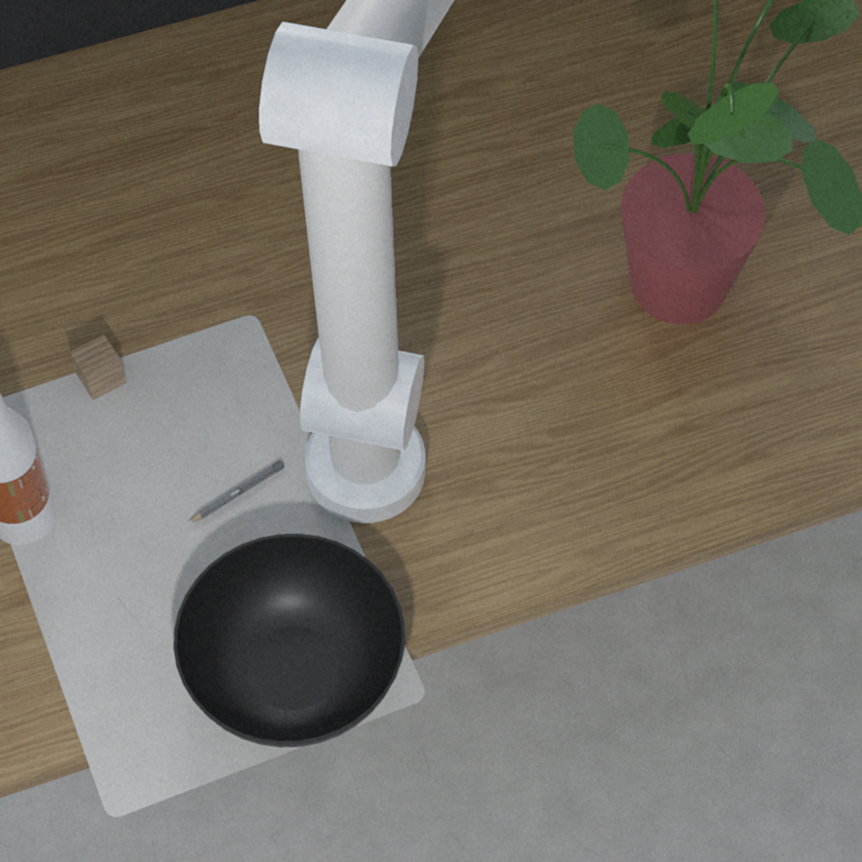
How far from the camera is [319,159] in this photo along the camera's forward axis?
143.7cm

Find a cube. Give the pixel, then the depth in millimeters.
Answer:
(98, 367), 1937 millimeters

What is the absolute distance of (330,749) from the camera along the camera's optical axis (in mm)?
2635

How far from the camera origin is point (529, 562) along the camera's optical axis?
1.878m

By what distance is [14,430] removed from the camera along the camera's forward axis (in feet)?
5.755

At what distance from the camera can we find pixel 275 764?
2.624 m

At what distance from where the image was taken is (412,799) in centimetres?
260.2

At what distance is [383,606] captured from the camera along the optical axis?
1.804 metres

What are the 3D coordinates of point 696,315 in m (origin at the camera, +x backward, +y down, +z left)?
(-1.996, -0.110, -0.254)

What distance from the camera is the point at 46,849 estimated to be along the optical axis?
256.5 cm

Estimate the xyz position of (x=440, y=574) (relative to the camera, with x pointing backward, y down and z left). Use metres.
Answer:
(-1.872, 0.129, -0.009)

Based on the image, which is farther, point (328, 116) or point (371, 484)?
point (371, 484)

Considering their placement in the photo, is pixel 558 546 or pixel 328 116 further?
pixel 558 546

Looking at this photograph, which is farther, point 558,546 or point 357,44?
point 558,546

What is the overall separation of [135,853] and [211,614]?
850mm

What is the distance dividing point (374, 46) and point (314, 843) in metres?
1.414

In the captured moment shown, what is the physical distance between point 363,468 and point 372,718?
0.222 meters

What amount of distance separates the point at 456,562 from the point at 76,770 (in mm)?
381
